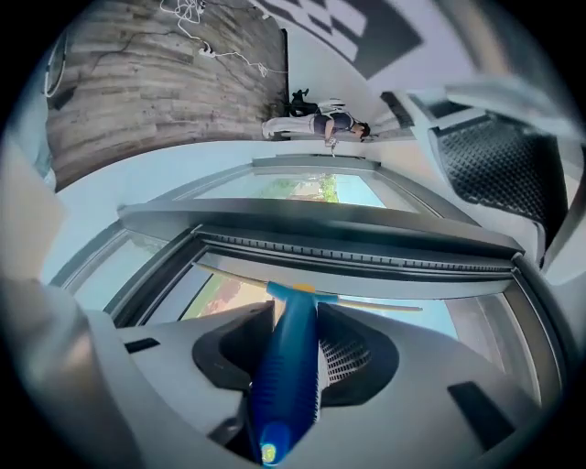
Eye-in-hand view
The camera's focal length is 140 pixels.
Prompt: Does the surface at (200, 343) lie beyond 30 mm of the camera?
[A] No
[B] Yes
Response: B

